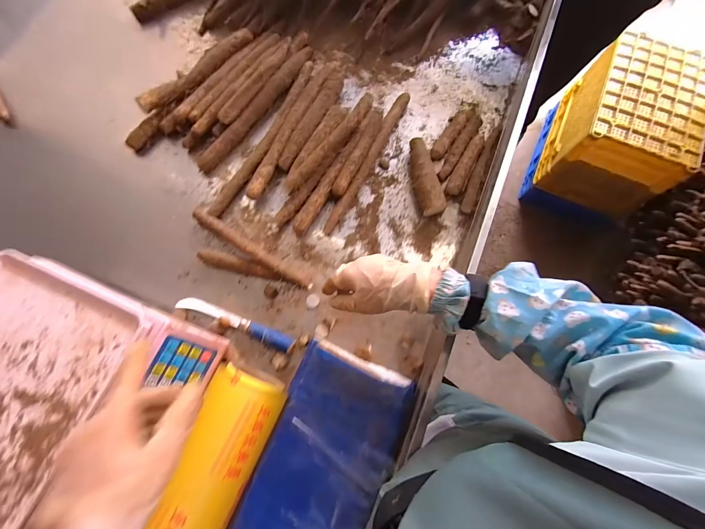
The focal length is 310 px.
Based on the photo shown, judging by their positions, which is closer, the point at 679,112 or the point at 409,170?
the point at 409,170

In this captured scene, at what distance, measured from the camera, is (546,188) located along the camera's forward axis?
1521 mm

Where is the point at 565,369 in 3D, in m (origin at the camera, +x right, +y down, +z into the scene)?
(0.202, 0.100, 0.292)

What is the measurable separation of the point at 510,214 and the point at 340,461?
1.46 m

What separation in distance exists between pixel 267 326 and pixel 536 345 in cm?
38.6

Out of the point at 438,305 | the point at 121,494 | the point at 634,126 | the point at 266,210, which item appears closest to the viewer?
the point at 121,494

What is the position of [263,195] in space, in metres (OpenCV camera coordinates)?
(-0.165, -0.128, 0.571)

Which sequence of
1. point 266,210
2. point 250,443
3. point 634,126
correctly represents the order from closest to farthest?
point 250,443, point 266,210, point 634,126

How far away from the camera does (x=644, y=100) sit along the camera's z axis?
1201 millimetres

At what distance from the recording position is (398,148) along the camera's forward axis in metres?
0.61

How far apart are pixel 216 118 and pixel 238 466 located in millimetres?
583

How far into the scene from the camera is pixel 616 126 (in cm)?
116.3

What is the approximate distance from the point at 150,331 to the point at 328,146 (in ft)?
1.33

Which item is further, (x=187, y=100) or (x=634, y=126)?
(x=634, y=126)

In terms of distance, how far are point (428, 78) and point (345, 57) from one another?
0.19 metres

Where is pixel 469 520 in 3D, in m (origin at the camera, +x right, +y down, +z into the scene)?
(0.070, 0.154, 0.185)

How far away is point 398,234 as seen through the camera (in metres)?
0.55

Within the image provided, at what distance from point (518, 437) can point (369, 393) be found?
0.18 metres

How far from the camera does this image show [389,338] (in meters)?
0.50

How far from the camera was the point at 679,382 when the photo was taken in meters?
0.19

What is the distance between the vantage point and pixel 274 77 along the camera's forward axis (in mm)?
619

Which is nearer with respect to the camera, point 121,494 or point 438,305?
point 121,494

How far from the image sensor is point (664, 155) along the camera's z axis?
112.7 cm
